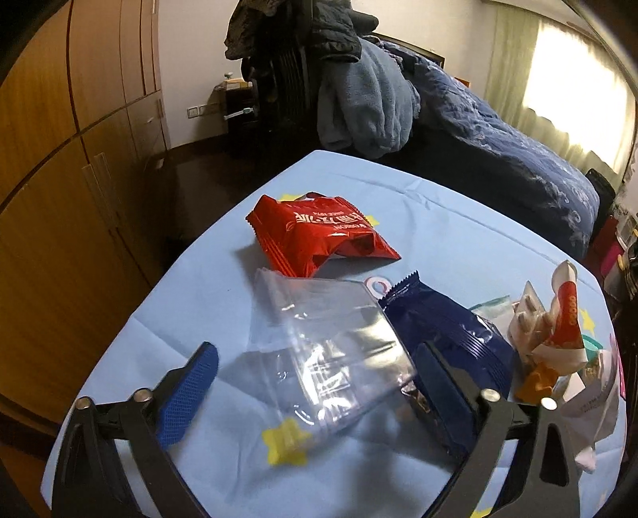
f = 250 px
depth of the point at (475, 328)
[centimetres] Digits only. 11.0
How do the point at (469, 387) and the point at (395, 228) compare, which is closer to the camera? point at (469, 387)
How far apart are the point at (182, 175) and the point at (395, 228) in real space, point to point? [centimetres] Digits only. 166.6
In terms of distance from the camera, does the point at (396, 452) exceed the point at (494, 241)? No.
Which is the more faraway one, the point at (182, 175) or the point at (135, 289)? point at (182, 175)
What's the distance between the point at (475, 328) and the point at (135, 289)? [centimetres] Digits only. 58.2
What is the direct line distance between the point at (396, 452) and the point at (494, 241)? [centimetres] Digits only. 24.7
